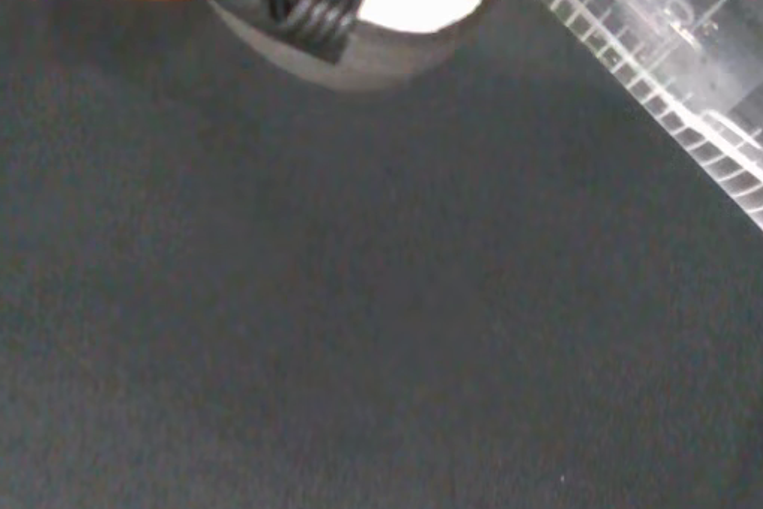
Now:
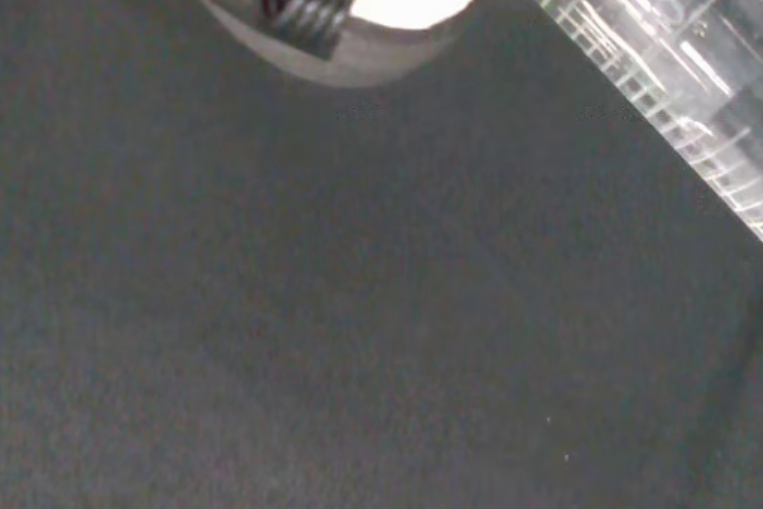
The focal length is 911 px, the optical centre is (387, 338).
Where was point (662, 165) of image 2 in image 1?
[666, 203]
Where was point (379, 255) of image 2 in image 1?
[371, 309]
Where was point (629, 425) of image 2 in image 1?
[652, 483]
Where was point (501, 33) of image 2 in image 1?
[488, 80]
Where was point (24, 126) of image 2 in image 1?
[15, 198]
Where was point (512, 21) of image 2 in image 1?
[498, 68]
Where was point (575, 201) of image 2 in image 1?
[575, 245]
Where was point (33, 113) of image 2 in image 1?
[23, 185]
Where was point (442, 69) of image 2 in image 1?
[428, 119]
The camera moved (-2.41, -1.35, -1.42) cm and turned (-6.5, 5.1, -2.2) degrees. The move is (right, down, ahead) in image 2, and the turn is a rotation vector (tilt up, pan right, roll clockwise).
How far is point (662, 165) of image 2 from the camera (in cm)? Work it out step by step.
In image 1: (666, 203)
Lens distortion: small
With the camera's turn undone = (666, 203) rotated by (6.5, -5.1, 2.2) degrees = (592, 109)
Parallax in x = 592 − 662 = -70 px
Pixels from centre = 592 − 387 = 205 px
Depth = (focal length × move right − pixels from centre × move ahead) ÷ parallax = (911 × (-2.41) − 205 × (-1.42)) ÷ (-70) = (-2195.51 − (-291.1)) ÷ (-70) = -1904.41 ÷ (-70) = 27.2 cm
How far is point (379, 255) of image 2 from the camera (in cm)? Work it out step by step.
In image 1: (371, 309)
Lens distortion: small
With the camera's turn undone = (371, 309) rotated by (6.5, -5.1, 2.2) degrees = (292, 202)
Parallax in x = 292 − 379 = -87 px
Pixels from centre = 292 − 387 = -95 px
Depth = (focal length × move right − pixels from centre × move ahead) ÷ parallax = (911 × (-2.41) − (-95) × (-1.42)) ÷ (-87) = (-2195.51 − 134.9) ÷ (-87) = -2330.41 ÷ (-87) = 26.8 cm
